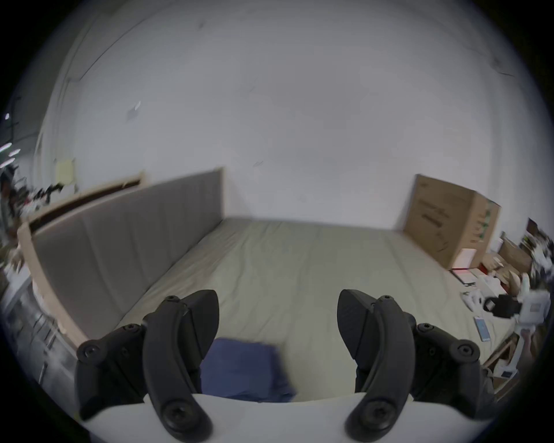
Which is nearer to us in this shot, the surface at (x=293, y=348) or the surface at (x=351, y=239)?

the surface at (x=293, y=348)

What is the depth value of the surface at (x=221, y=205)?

~114.0 cm

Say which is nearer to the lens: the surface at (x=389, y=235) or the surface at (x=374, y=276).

the surface at (x=374, y=276)

